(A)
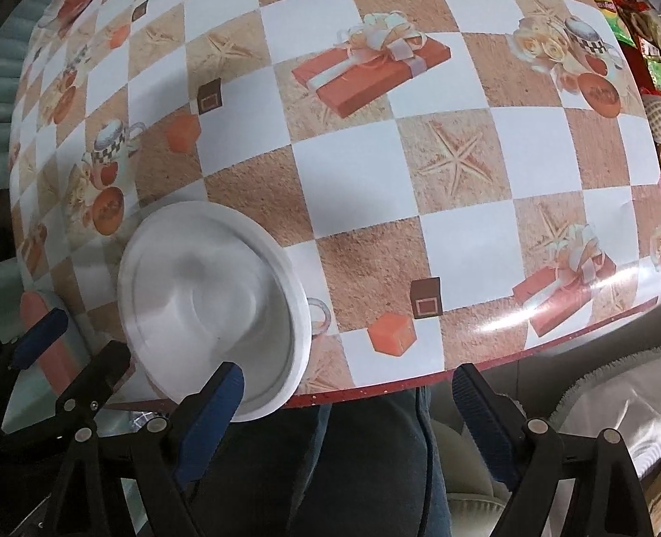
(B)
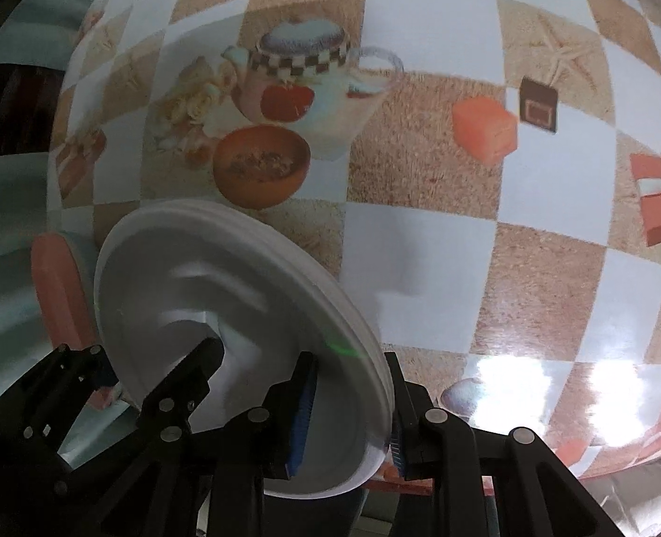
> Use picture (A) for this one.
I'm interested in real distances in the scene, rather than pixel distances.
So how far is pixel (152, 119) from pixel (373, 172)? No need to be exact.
Close to 7 inches.
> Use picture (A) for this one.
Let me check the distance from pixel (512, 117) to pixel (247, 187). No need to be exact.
7 inches or so.
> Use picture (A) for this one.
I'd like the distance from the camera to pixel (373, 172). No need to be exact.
Approximately 7 inches.
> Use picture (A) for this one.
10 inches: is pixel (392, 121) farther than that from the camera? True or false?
False.
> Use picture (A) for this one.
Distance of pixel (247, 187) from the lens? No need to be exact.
Pixel (247, 187) sits about 7 inches away.
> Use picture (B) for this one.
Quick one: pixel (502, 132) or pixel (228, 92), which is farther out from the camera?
Pixel (228, 92) is further.
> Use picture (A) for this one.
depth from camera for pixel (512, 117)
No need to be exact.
Depth: 6 inches.
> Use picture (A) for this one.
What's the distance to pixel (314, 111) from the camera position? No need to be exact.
It's about 7 inches away.
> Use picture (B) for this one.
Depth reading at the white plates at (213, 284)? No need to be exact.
It's 5 inches away.
